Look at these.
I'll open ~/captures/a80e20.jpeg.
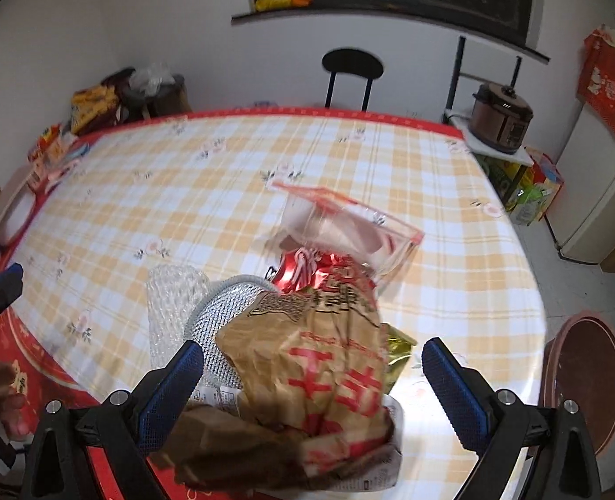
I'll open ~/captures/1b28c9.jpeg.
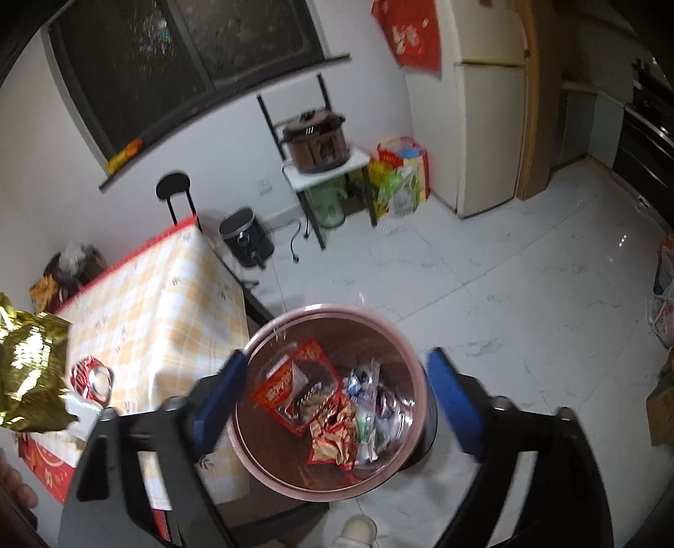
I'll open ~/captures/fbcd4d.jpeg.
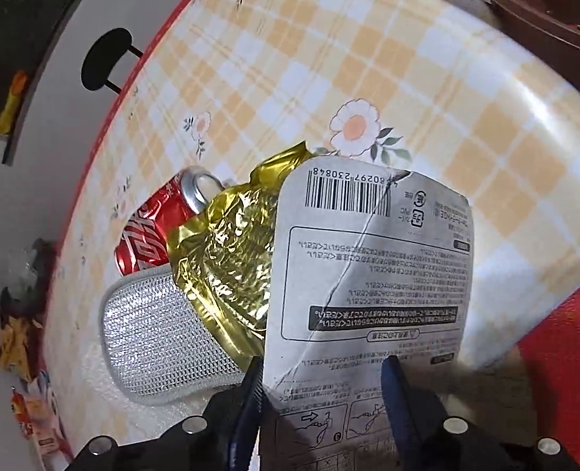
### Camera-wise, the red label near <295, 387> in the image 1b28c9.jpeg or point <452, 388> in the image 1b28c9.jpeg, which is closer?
point <452, 388> in the image 1b28c9.jpeg

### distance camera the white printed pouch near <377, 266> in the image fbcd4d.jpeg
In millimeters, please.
107

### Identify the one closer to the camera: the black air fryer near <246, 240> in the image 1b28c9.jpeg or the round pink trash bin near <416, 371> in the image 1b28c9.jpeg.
round pink trash bin

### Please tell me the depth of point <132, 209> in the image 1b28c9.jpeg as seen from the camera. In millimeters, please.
1165

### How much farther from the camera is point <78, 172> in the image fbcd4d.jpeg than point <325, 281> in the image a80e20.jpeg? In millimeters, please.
1070

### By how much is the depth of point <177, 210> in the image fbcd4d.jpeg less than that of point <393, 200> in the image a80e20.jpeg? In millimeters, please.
118

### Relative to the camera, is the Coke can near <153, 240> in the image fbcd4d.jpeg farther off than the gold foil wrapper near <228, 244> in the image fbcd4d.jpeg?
yes

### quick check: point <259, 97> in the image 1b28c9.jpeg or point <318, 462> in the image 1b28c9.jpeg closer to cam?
point <318, 462> in the image 1b28c9.jpeg

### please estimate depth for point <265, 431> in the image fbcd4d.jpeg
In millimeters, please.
96

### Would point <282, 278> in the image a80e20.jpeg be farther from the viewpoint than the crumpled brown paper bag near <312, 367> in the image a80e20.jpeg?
yes

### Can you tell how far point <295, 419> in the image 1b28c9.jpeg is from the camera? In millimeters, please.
369

